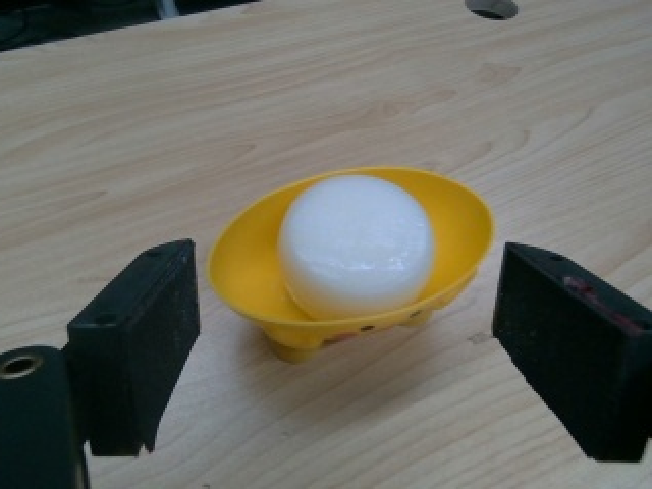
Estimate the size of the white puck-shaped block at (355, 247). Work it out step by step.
Real span ≈ 6.2 cm
Edges: (280, 247), (432, 247)
Span in pixels = 432 - 280 = 152 px
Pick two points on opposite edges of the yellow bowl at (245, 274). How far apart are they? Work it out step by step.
Real span ≈ 12.5 cm
Edges: (220, 295), (489, 212)
Span in pixels = sqrt((489 - 220)^2 + (295 - 212)^2) = 282 px
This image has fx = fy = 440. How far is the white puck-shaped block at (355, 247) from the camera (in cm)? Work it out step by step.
Depth = focal length * real span / span in pixels = 440 * 6.2 / 152 = 17.9 cm
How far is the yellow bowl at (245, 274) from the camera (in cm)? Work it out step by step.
Depth = focal length * real span / span in pixels = 440 * 12.5 / 282 = 19.5 cm
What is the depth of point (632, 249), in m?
0.261
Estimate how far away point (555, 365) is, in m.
0.081
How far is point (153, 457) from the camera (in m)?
0.188
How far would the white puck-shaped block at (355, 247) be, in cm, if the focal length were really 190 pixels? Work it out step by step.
Depth = focal length * real span / span in pixels = 190 * 6.2 / 152 = 7.8 cm
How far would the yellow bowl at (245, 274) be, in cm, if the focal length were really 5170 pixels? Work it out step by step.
Depth = focal length * real span / span in pixels = 5170 * 12.5 / 282 = 229.2 cm
